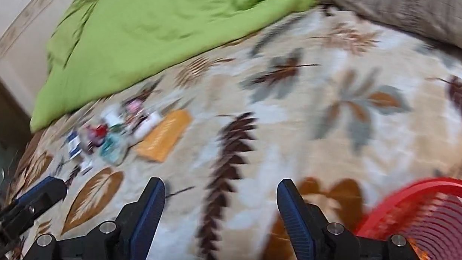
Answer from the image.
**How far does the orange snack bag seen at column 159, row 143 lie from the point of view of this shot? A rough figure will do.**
About 36 centimetres.

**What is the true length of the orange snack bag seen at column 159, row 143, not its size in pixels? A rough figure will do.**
About 10 centimetres.

